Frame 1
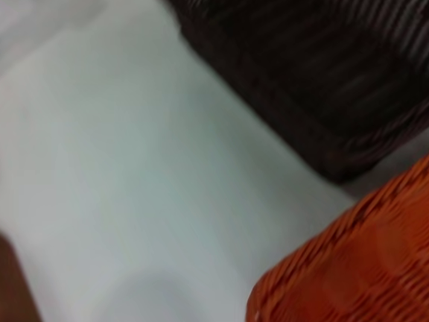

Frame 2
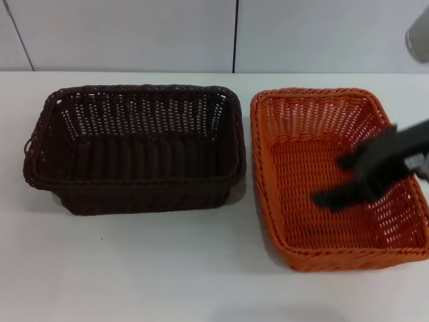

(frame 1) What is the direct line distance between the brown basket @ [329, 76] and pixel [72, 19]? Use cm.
30.3

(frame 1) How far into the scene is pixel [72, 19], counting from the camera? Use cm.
53.0

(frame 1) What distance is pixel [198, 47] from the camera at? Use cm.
44.4

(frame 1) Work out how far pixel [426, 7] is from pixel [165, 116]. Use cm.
26.0

